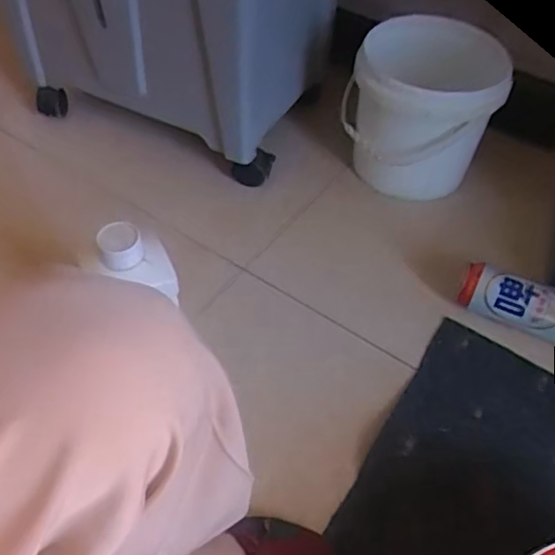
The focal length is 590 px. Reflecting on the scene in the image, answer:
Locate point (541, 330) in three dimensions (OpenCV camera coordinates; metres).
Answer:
(0.330, 0.067, 0.743)

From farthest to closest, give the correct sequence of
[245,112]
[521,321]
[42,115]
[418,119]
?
[245,112] > [42,115] > [418,119] > [521,321]

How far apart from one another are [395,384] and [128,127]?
603mm

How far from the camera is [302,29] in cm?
102.4

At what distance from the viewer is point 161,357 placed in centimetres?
23.9

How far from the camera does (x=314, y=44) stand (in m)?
1.10

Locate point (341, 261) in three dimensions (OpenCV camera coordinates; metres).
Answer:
(0.099, -0.025, 0.925)

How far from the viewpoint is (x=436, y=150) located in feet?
2.82

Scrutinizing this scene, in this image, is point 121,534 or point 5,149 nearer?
point 121,534

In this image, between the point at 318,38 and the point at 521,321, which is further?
the point at 318,38

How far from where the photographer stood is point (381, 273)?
3.078 feet

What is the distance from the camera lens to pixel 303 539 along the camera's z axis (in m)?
0.59

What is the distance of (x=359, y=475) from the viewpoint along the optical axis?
0.66m

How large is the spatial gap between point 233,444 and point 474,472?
1.427ft

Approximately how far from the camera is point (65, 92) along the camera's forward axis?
39.83 inches

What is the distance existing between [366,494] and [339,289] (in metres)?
0.35

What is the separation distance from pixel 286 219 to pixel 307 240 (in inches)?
1.74

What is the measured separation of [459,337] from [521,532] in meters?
0.24

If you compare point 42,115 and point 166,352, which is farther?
point 42,115

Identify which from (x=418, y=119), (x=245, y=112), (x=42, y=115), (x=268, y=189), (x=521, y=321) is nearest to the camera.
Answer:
(x=521, y=321)

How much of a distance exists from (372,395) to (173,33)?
658 millimetres

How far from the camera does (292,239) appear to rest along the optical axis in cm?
91.5

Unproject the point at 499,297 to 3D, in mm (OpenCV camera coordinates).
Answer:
(284, 25, 762)
